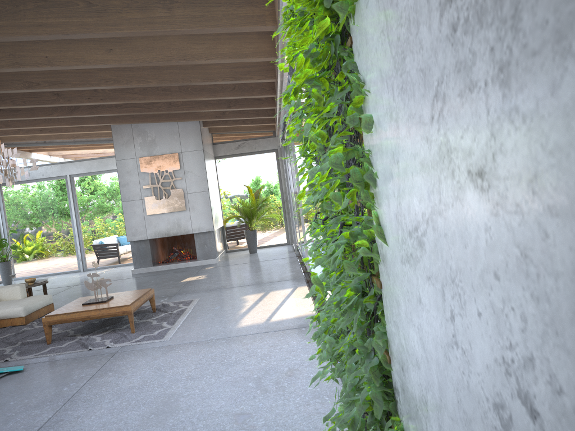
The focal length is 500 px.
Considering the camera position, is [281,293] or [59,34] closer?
[59,34]

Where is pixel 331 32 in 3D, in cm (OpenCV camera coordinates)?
(12, -52, 141)

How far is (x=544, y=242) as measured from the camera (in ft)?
1.58

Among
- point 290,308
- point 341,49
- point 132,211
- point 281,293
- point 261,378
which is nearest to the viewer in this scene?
point 341,49

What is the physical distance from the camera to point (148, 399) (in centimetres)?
375

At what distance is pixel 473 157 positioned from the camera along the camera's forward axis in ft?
2.05

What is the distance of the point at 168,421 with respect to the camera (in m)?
3.32

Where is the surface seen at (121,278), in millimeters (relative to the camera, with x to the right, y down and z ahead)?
(-3729, 1415, 11152)

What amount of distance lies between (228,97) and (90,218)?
23.2ft

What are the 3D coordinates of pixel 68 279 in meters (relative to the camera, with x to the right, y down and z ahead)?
(-5.44, 1.58, 12.35)

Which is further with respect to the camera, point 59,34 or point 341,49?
point 59,34

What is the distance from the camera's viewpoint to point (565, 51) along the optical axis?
41cm

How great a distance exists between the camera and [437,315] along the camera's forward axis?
2.84 ft

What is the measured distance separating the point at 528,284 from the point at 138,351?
5.10 m

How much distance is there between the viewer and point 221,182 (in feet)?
45.2

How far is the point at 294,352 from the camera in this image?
4440 mm

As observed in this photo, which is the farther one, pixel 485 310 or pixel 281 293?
pixel 281 293

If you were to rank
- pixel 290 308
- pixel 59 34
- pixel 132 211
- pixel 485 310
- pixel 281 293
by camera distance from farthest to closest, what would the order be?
pixel 132 211 → pixel 281 293 → pixel 290 308 → pixel 59 34 → pixel 485 310

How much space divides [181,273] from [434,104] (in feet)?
34.3

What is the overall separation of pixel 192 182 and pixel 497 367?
1131cm

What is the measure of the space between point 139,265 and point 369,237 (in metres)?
11.1

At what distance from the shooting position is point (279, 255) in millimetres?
11767

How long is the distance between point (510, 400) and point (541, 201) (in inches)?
10.8
